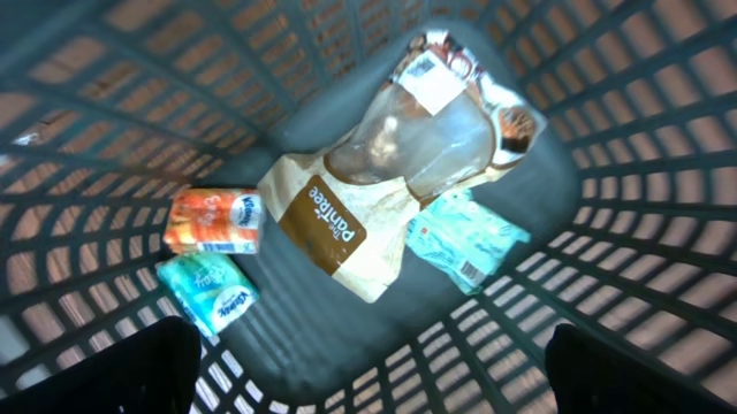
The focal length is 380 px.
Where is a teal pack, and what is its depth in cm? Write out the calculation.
Location: (462, 237)
Edges: (439, 268), (487, 209)
Size in pixels = sqrt((487 - 439)^2 + (268 - 209)^2) = 76 px
True size ≈ 6.7 cm
Distance = focal length * true size / size in pixels = 380 * 6.7 / 76 = 33.5 cm
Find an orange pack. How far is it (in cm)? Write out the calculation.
Location: (215, 214)
Edges: (170, 220), (262, 221)
Size in pixels = sqrt((262 - 170)^2 + (221 - 220)^2) = 92 px
True size ≈ 7.4 cm
Distance = focal length * true size / size in pixels = 380 * 7.4 / 92 = 30.6 cm
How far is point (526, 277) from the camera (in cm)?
31.4
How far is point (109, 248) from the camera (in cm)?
28.0
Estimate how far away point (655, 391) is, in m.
0.062
